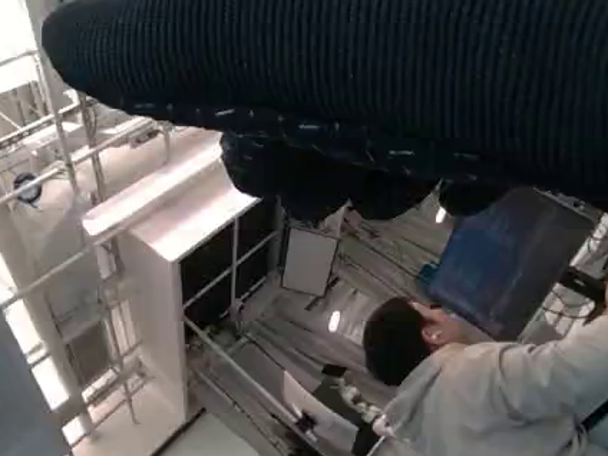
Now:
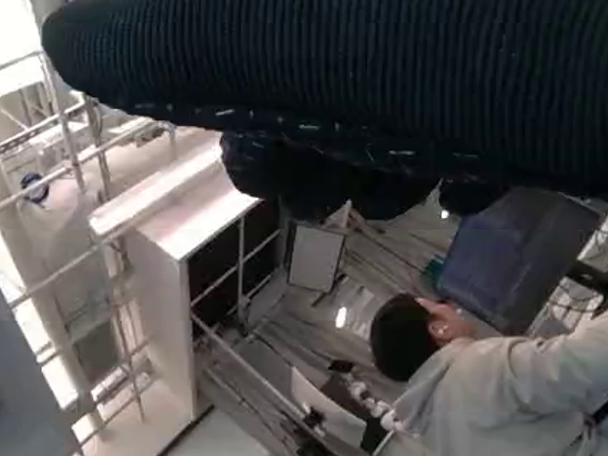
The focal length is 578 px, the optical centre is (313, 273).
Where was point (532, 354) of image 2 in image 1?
[523, 360]
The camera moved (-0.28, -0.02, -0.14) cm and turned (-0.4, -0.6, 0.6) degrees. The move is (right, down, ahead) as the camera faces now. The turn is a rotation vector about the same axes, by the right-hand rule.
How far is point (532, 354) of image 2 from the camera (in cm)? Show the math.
Match in image 1: (523, 360)
Lens distortion: small
With the camera's turn undone = (523, 360) rotated by (0.4, 0.6, -0.6) degrees = (531, 354)
Parallax in x = 531 - 532 = -1 px, too small to triangulate
Depth by eye ≈ 100.8 cm
